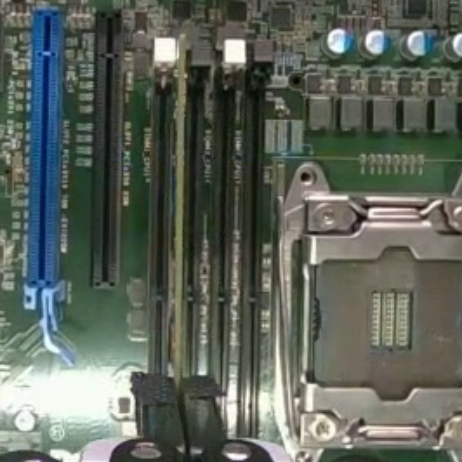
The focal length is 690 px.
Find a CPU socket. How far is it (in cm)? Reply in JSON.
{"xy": [393, 329], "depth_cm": 22.8}
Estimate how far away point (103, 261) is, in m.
0.229
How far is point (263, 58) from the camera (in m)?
0.213
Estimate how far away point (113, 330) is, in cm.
23.0
